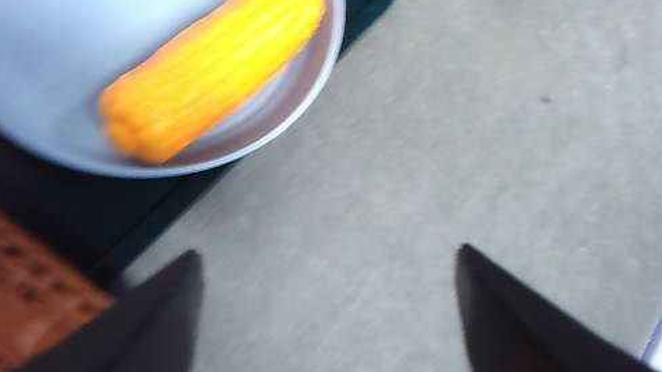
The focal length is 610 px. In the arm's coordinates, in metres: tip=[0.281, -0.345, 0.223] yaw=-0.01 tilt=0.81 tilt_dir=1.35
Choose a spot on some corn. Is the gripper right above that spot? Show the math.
Corn: pixel (215, 65)
Spot straight below the gripper: (244, 343)
Offset right in the picture: about -0.026 m
Offset up in the picture: about 0.119 m
Picture right, in the arm's axes = (cos(yaw), sin(yaw)) = (cos(-0.01), sin(-0.01)) = (1.000, -0.010)
Picture up, in the arm's axes = (-sin(yaw), cos(yaw)) = (0.010, 1.000)
Move = offset right * picture right + offset up * picture up = -0.026 * (1.000, -0.010) + 0.119 * (0.010, 1.000) = (-0.025, 0.119) m
Goal = tip + move = (0.281, -0.345) + (-0.025, 0.119) = (0.256, -0.226) m
Distance to move = sqrt((-0.025)^2 + 0.119^2) = 0.122 m
Lined up (within 0.02 m)? 0.122 >= 0.02, so no
